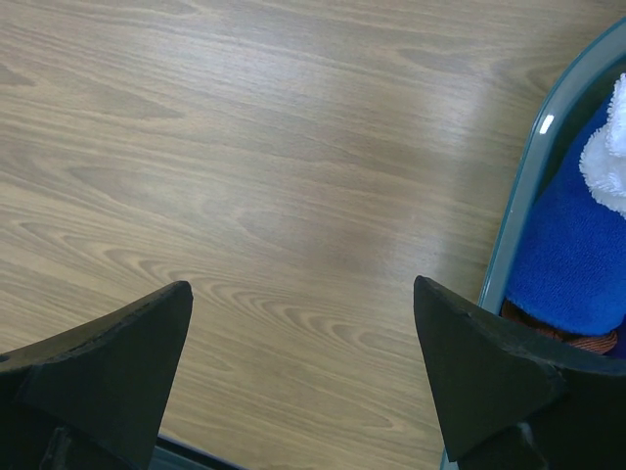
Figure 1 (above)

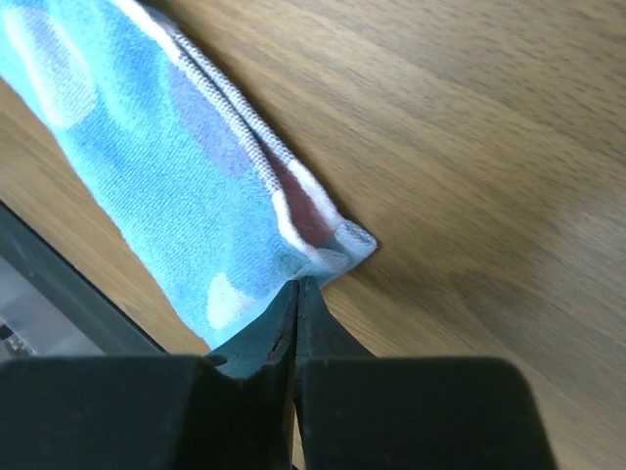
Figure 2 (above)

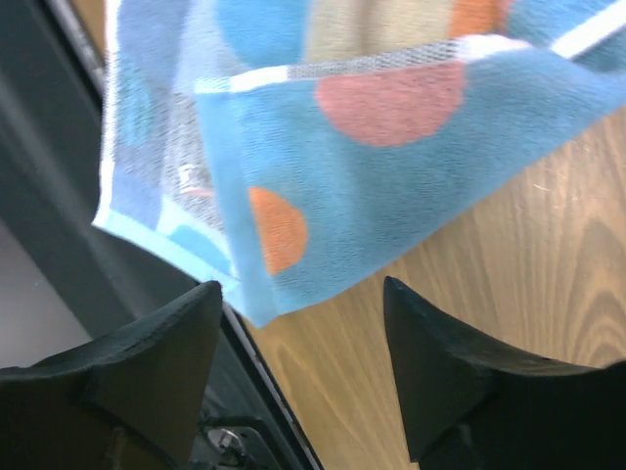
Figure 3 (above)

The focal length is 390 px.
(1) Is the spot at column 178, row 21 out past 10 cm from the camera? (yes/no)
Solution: yes
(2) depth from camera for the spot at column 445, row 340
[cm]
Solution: about 8.6 cm
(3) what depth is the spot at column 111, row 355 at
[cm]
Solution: about 7.7 cm
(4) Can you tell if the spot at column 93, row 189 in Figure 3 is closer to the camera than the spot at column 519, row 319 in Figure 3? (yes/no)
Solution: no
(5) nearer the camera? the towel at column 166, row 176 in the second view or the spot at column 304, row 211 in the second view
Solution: the spot at column 304, row 211 in the second view
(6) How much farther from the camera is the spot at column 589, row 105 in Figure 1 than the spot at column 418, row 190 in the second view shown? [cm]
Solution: 7.6 cm
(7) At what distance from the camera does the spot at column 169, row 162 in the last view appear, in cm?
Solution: about 19.5 cm
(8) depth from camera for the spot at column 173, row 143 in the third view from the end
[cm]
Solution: about 30.1 cm
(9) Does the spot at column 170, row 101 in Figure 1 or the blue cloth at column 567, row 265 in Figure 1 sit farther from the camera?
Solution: the spot at column 170, row 101 in Figure 1
